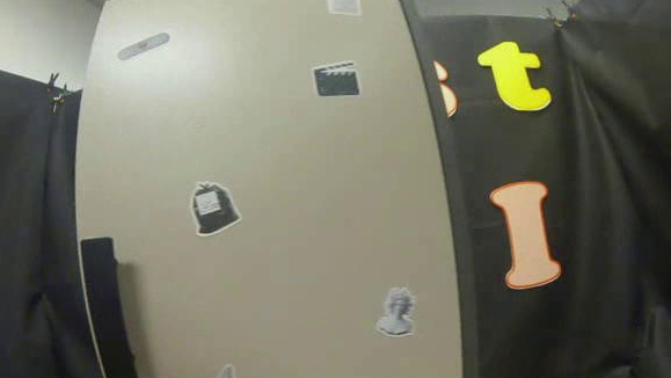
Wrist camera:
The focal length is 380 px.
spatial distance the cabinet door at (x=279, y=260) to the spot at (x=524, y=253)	76.0 cm
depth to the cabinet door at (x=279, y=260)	32.9 cm
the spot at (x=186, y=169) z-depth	34.4 cm
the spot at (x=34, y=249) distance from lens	95.7 cm
